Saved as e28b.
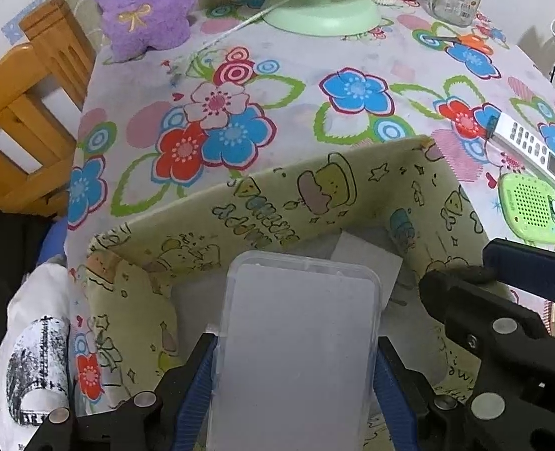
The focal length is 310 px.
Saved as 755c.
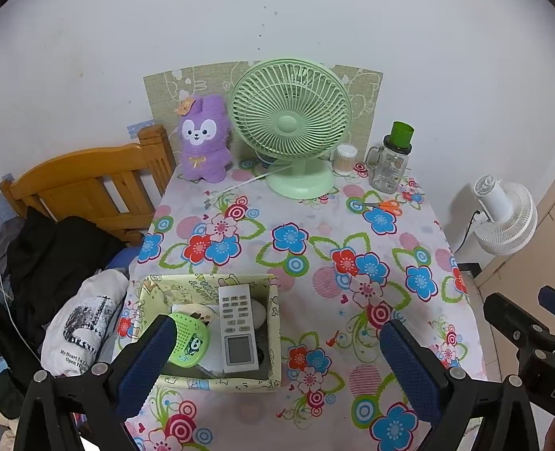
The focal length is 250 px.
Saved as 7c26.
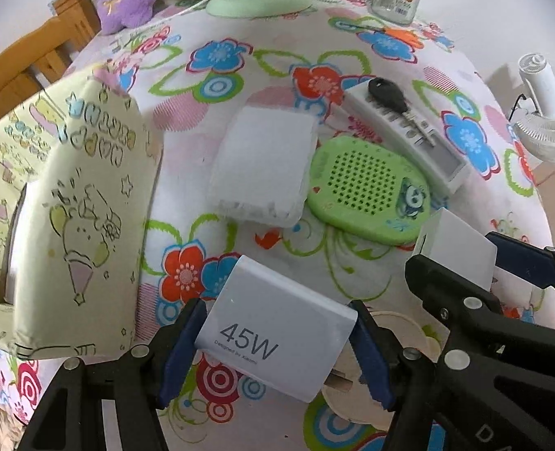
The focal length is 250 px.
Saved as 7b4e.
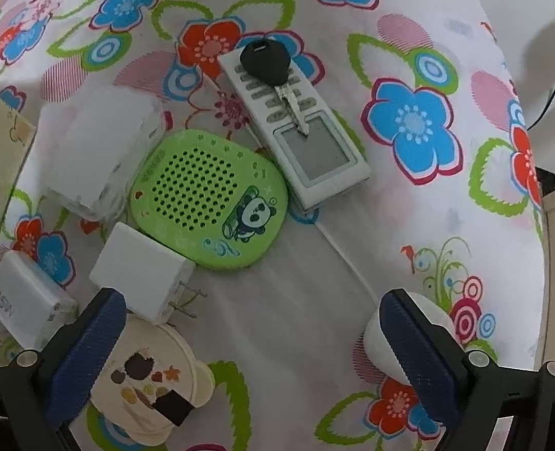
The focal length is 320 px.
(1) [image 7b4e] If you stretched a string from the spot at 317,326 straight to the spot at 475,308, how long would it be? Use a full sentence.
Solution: The spot at 317,326 and the spot at 475,308 are 107 millimetres apart.
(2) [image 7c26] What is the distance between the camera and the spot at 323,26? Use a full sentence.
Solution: Seen from the camera, the spot at 323,26 lies at a depth of 260 millimetres.
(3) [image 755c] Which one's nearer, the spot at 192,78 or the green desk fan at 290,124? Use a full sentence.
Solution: Between the spot at 192,78 and the green desk fan at 290,124, the one closer to the camera is the green desk fan at 290,124.
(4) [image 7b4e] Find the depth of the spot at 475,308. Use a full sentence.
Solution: Along the camera's viewing axis, the spot at 475,308 is 171 millimetres out.
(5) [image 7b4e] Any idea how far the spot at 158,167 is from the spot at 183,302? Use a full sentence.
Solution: The spot at 158,167 and the spot at 183,302 are 82 millimetres apart.
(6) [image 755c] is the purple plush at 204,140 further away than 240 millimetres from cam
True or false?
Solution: true
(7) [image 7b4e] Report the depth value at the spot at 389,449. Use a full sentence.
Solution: Along the camera's viewing axis, the spot at 389,449 is 150 millimetres out.
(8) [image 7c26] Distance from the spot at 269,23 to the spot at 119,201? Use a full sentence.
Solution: A straight line from the spot at 119,201 to the spot at 269,23 would be 306 millimetres long.
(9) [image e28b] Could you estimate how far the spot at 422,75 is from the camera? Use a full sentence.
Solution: The depth of the spot at 422,75 is 310 millimetres.
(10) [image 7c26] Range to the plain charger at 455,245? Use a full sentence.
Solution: Seen from the camera, the plain charger at 455,245 lies at a depth of 102 millimetres.
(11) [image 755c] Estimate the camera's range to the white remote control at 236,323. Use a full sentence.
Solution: Along the camera's viewing axis, the white remote control at 236,323 is 295 millimetres out.
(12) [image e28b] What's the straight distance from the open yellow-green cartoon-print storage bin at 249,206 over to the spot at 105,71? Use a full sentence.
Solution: The Euclidean distance from the open yellow-green cartoon-print storage bin at 249,206 to the spot at 105,71 measures 388 millimetres.
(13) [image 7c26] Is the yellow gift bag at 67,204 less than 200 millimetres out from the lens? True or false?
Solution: true
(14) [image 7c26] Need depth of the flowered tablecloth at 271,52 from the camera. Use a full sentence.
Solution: From the look of it, the flowered tablecloth at 271,52 is 231 millimetres from the camera.
